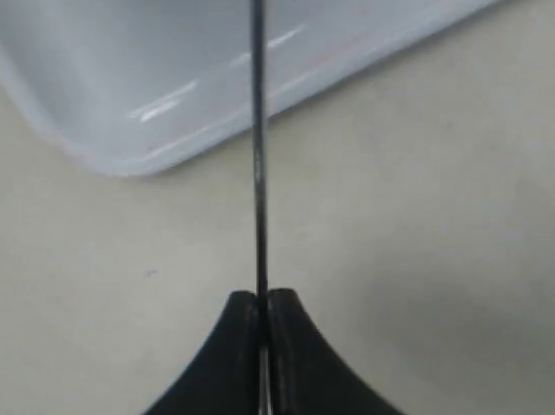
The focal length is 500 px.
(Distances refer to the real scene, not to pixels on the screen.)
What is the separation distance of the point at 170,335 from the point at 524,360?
0.468 ft

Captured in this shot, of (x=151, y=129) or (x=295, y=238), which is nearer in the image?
(x=151, y=129)

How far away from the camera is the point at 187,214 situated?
183 mm

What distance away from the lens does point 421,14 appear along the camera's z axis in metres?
0.14

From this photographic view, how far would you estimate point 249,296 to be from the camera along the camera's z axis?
0.11 m

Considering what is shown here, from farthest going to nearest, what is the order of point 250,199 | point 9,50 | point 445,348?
1. point 445,348
2. point 250,199
3. point 9,50

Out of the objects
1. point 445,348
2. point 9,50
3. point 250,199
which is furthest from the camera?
point 445,348

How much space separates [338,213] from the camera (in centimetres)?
18.2

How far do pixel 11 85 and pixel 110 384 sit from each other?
0.432ft

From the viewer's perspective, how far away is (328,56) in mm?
150

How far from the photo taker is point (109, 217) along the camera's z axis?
0.18 metres

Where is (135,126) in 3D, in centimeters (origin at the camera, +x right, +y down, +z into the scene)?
(-4.7, -2.7, 16.5)

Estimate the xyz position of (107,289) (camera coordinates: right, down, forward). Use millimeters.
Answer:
(-67, 32, 197)

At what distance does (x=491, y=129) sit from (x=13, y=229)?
17.2cm

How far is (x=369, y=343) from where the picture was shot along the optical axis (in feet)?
0.68

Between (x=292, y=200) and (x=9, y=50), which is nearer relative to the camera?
(x=9, y=50)

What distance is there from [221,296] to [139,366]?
51mm

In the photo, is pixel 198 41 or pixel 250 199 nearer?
pixel 198 41

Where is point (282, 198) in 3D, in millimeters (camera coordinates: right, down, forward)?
(2, -3, 180)

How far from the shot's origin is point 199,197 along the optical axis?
0.590 ft

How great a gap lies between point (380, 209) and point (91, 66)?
0.355 feet

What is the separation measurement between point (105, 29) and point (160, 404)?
0.12 metres

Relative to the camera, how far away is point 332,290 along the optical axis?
197 millimetres
